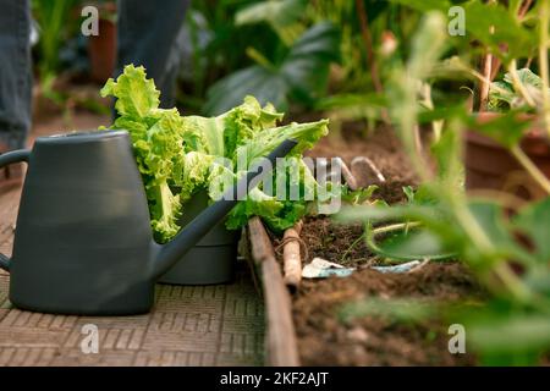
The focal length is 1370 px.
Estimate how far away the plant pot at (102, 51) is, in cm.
505.1
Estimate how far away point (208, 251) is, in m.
1.349
